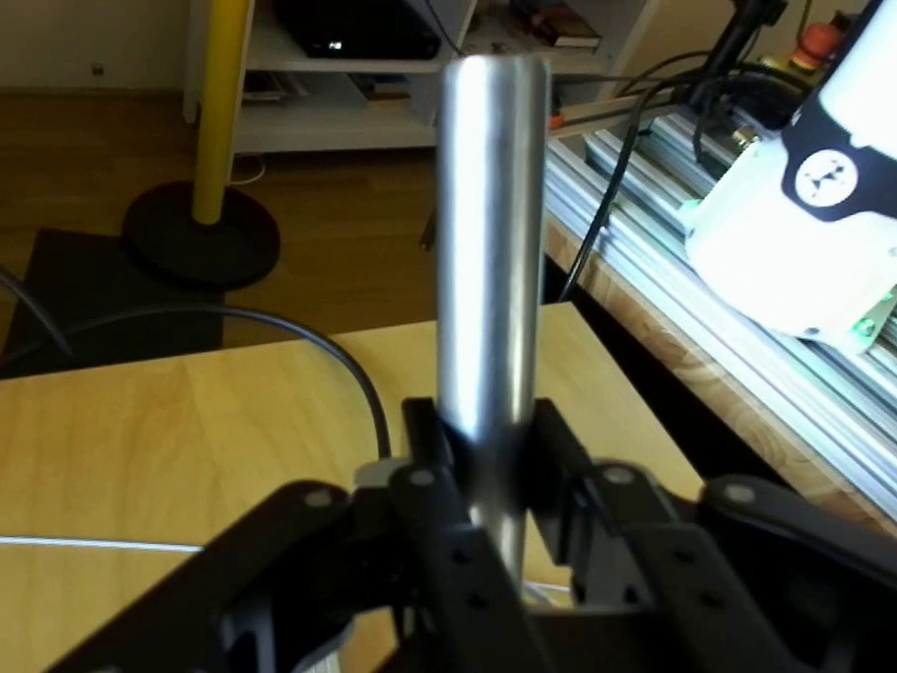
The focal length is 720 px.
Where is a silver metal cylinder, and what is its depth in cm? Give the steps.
Location: (493, 100)
Edges: (438, 314), (537, 318)
Size in the image = √((537 − 438)² + (318 − 314)²) = 99 px
Real size ≈ 1.9 cm
Distance from the camera = focal length × real size / size in the image = 720 × 1.9 / 99 = 13.8 cm
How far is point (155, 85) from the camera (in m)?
1.84
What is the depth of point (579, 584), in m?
0.13
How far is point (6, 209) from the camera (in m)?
1.52
